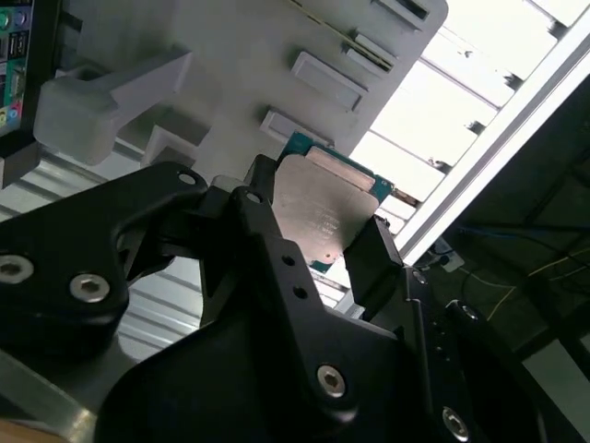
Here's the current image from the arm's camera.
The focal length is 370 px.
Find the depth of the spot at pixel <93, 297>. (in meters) 0.061
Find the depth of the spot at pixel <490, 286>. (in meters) 1.421
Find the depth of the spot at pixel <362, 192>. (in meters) 0.144
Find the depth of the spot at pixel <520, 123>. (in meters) 0.284
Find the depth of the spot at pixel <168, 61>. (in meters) 0.230
